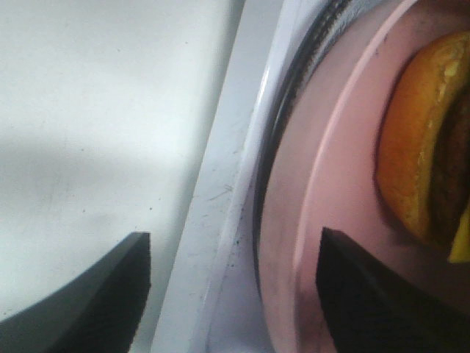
Query: For the TCP to reach the pink plate seen at (404, 25), what translation is needed in the TCP frame?
A: left: 7.9 centimeters; up: 7.0 centimeters; forward: 7.8 centimeters
B: right: 7.9 centimeters; up: 7.0 centimeters; forward: 7.8 centimeters
C: right: 7.9 centimeters; down: 7.0 centimeters; forward: 7.8 centimeters
D: left: 7.9 centimeters; down: 7.0 centimeters; forward: 7.8 centimeters
Result: B
